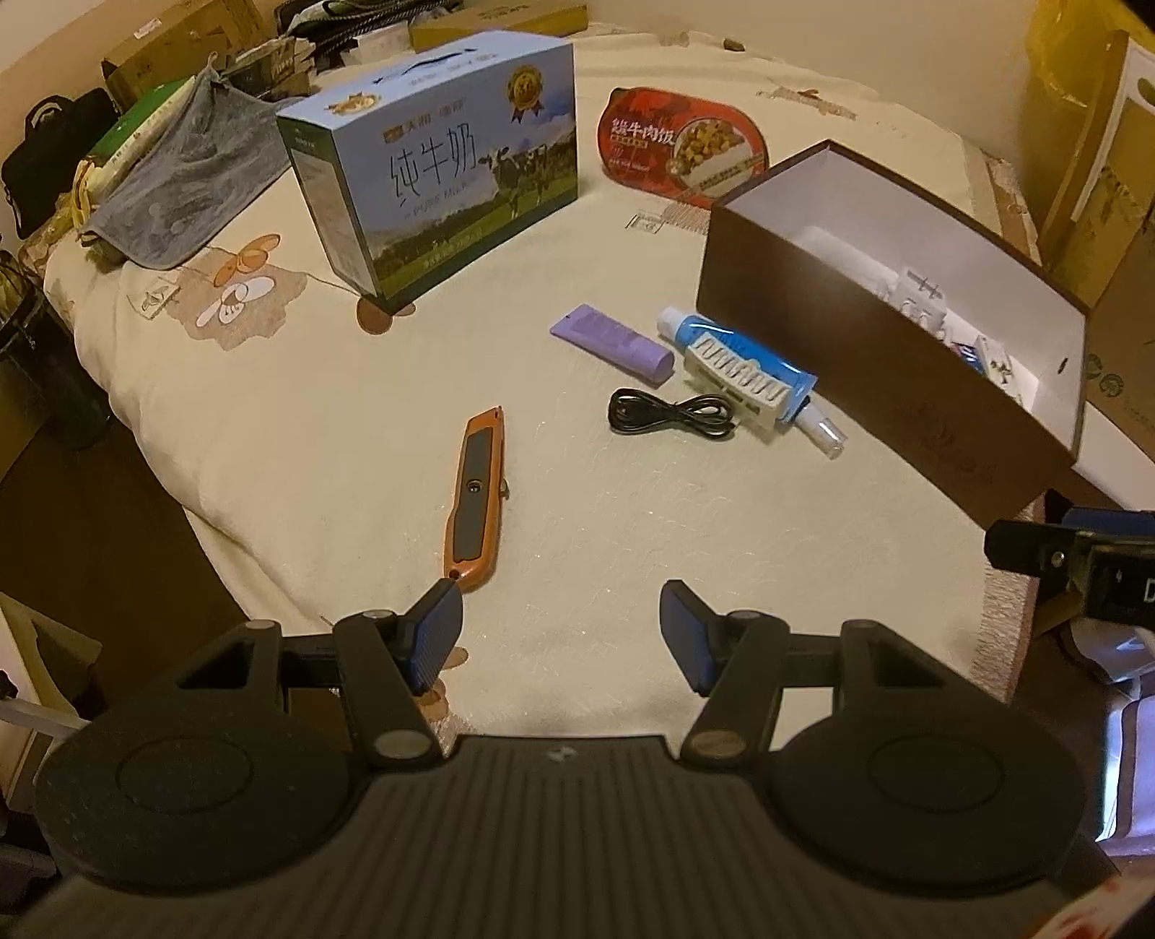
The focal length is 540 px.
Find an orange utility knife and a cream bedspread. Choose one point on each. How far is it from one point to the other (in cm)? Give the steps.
Orange utility knife: pixel (474, 498), depth: about 36.0 cm
Cream bedspread: pixel (303, 405), depth: about 43.6 cm
Offset across the image: about 18.4 cm
Depth offset = 43.6 - 36.0 = 7.6 cm
Total distance = sqrt(offset across the image^2 + depth offset^2) = sqrt(18.4^2 + 7.6^2) = 19.9 cm
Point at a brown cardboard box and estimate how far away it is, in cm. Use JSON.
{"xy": [866, 376], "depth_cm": 36.3}
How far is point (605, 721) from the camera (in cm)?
29.6
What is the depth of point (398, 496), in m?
0.384
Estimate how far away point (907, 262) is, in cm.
47.8
